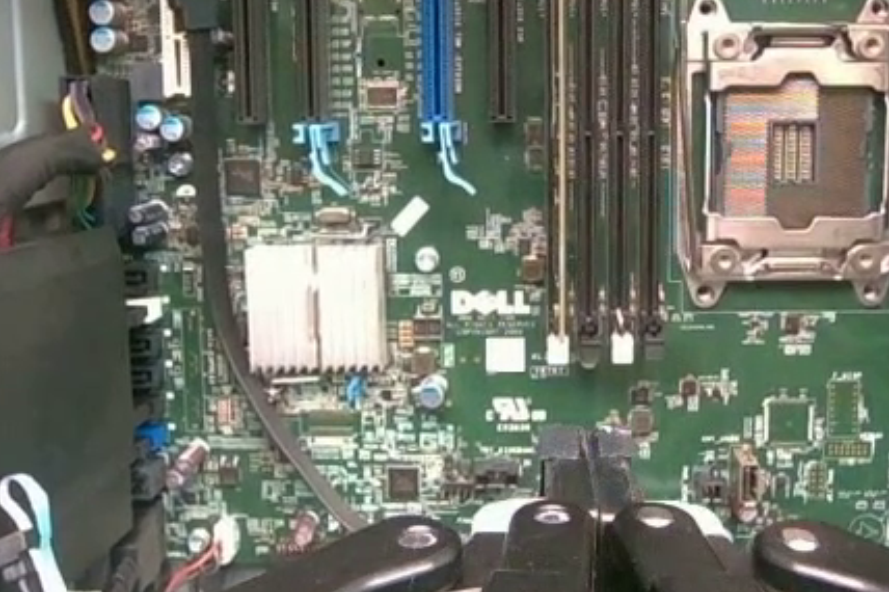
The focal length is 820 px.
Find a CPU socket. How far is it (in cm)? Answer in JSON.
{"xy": [792, 121], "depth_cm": 26.8}
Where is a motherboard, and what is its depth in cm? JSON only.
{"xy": [603, 146], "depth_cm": 27.0}
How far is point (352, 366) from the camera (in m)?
0.272
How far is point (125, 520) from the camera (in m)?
0.256
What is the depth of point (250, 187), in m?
0.274
